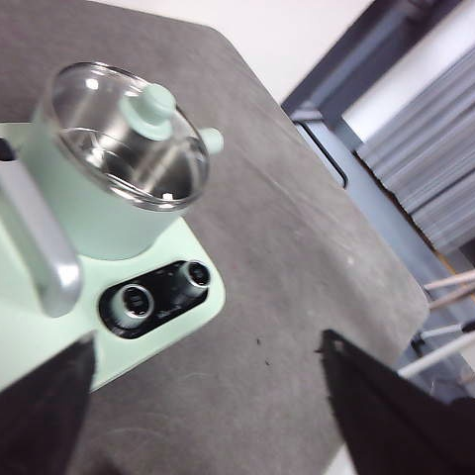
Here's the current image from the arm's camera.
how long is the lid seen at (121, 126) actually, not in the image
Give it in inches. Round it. approx. 6 in
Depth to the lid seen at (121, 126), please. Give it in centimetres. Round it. approx. 37 cm
